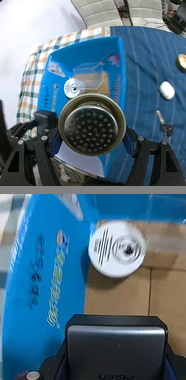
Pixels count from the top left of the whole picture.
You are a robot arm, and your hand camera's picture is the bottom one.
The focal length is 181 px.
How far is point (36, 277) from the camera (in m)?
0.164
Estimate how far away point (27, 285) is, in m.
0.154
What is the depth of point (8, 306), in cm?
13.4
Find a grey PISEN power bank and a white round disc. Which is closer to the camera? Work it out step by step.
Grey PISEN power bank: pixel (115, 366), depth ≈ 9.0 cm
White round disc: pixel (117, 249), depth ≈ 21.2 cm
Comparison: 9.0 < 21.2
Closer: grey PISEN power bank
